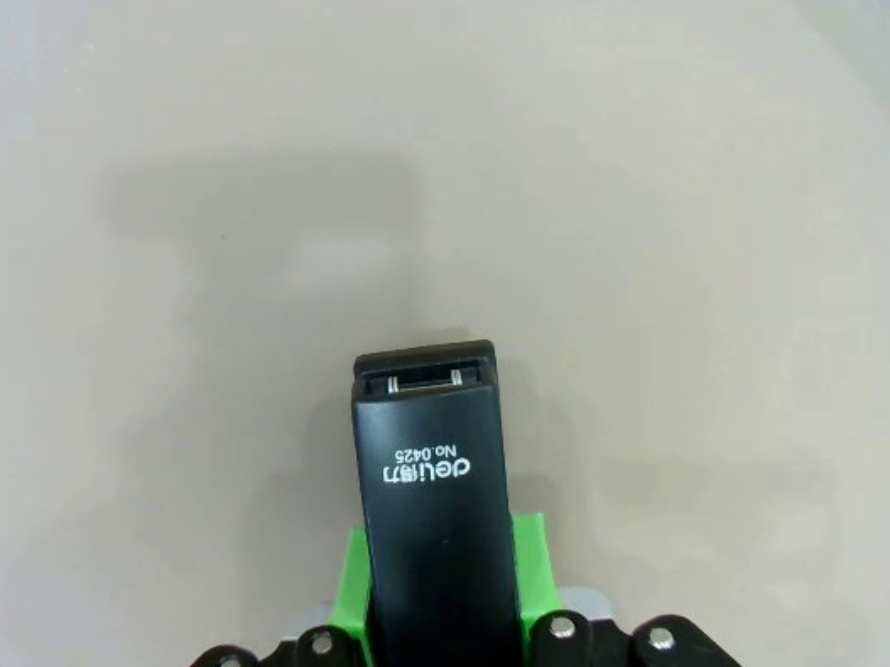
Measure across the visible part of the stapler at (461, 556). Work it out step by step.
Physical span ≈ 2.7 cm
Endpoints: (369, 565), (512, 552)
Apparent span = √((512 - 369)² + (565 - 552)²) = 144 px
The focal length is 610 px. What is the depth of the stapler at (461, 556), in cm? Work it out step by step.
Depth = focal length × physical span / apparent span = 610 × 2.7 / 144 = 11.4 cm
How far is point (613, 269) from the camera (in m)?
0.155
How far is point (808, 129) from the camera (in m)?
0.146
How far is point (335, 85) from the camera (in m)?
0.135
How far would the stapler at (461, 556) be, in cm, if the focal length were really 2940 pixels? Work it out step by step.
Depth = focal length × physical span / apparent span = 2940 × 2.7 / 144 = 55.1 cm
